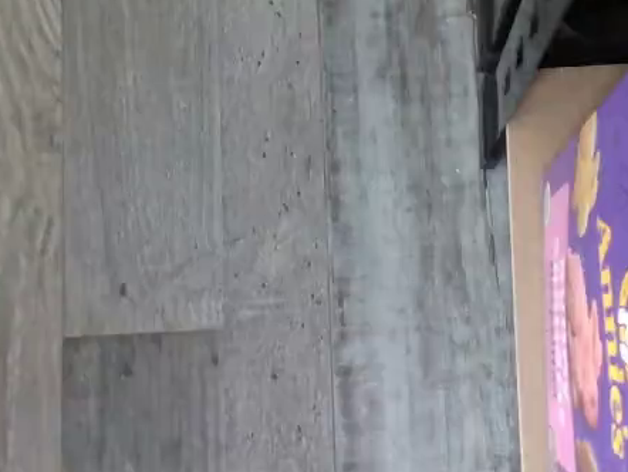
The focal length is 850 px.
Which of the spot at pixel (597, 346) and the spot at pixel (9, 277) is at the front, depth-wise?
The spot at pixel (597, 346).

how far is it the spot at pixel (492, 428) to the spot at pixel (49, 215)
263mm.

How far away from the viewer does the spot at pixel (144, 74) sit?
483mm.

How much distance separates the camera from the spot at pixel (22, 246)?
477mm.

